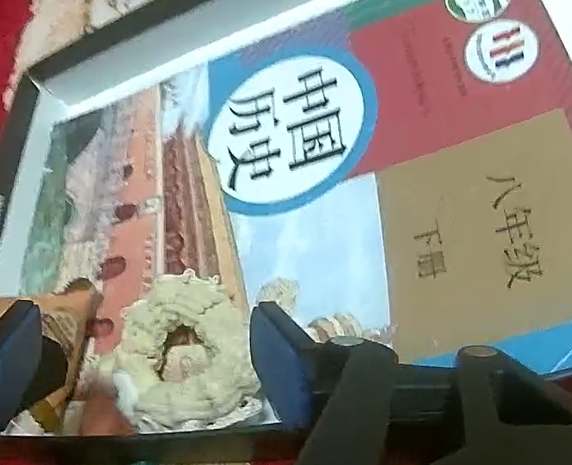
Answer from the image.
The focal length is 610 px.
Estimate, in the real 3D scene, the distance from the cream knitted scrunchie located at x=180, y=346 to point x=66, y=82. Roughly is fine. 0.19 m.
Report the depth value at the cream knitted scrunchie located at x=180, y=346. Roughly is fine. 0.21 m.
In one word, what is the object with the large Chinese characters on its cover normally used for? Reading
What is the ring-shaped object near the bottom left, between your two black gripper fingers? A cream scrunchie
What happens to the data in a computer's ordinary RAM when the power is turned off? It is lost, because ordinary RAM needs power to hold its data.
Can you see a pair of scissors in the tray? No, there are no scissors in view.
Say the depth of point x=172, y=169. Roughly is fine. 0.27 m.
